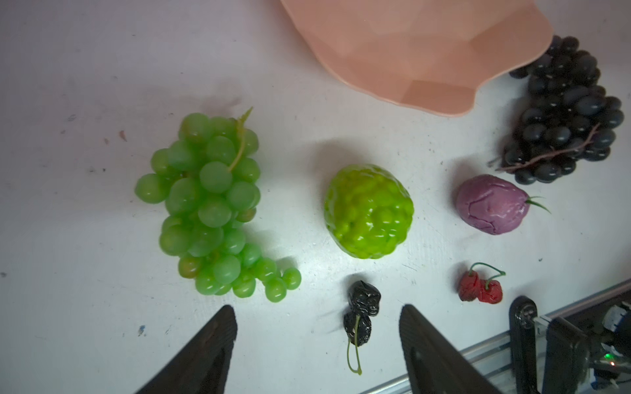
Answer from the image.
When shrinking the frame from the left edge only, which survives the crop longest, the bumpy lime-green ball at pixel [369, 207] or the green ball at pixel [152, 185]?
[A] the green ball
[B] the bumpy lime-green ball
[B]
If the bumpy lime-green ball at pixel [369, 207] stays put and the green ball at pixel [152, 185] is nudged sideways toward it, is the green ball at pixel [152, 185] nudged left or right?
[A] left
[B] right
[B]
